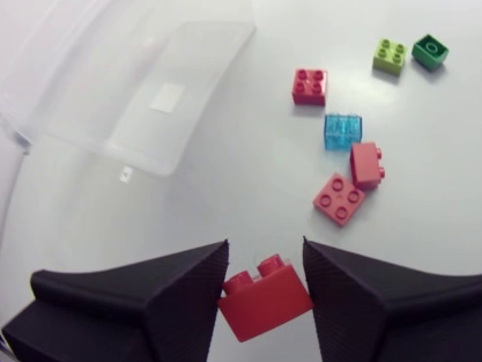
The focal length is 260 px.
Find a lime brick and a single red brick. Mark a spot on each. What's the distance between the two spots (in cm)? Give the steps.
Lime brick: pixel (388, 56), depth ≈ 22.5 cm
Single red brick: pixel (309, 85), depth ≈ 23.5 cm
Gap in the image plane ≈ 9.2 cm
Depth gap = 23.5 - 22.5 = 1.0 cm
Total distance = √(gap in the image plane² + depth gap²) = √(9.2² + 1.0²) = 9.3 cm
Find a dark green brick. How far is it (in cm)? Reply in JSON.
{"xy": [428, 50], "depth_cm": 21.6}
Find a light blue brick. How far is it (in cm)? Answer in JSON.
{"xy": [341, 131], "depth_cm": 20.3}
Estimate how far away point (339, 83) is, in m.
0.250
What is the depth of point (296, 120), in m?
0.249
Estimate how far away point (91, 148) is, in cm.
31.8
